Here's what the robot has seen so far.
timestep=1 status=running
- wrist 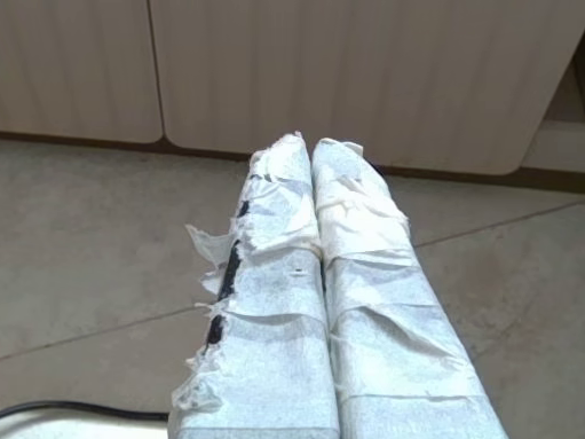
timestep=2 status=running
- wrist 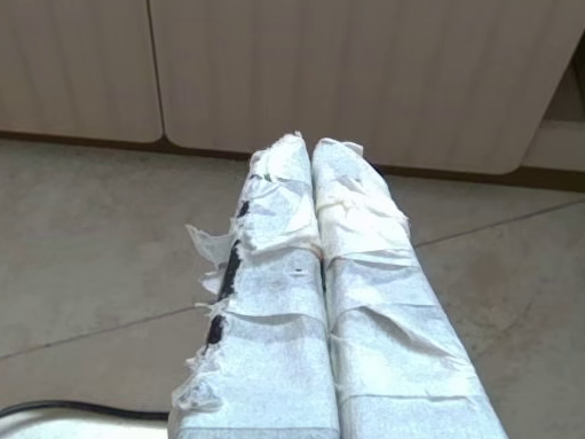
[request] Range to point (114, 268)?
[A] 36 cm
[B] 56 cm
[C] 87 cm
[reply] [C]
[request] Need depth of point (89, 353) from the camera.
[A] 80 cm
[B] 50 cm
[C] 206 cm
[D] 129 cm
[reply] [A]
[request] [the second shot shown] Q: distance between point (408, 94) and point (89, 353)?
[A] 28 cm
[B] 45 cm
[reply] [B]
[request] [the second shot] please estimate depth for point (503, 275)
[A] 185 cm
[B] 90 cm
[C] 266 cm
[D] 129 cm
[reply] [B]
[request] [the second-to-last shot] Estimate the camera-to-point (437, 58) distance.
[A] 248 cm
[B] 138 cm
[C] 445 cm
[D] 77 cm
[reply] [D]
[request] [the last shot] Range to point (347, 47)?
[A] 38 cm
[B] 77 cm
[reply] [B]
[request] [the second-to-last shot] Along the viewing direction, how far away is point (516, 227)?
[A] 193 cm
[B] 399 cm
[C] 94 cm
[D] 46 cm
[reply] [C]
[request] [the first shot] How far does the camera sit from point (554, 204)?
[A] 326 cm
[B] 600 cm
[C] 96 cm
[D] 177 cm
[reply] [C]
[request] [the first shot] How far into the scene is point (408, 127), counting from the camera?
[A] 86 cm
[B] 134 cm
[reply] [A]
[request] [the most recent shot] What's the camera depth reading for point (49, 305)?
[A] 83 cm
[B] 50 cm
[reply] [A]
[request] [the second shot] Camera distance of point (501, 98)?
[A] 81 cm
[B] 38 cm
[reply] [A]
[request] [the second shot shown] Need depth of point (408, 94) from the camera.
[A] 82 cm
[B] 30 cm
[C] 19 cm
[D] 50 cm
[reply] [A]
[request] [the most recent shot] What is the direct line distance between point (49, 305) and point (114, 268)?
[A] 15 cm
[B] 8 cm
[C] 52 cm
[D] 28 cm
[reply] [B]
